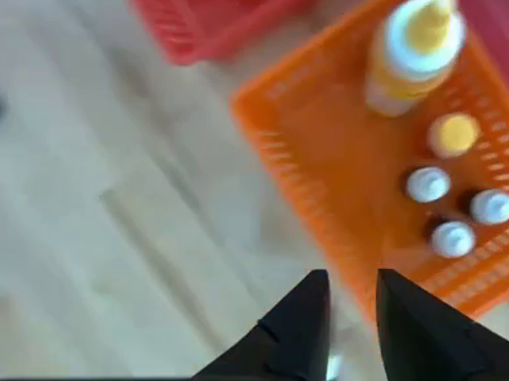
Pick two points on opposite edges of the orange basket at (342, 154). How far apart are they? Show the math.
Real size ≈ 14.9 cm
Edge pixels: (325, 30), (499, 301)
Apparent size = sqrt((499 - 325)^2 + (301 - 30)^2) = 322 px
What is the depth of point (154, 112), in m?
0.258
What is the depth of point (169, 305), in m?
0.269
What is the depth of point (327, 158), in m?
0.255
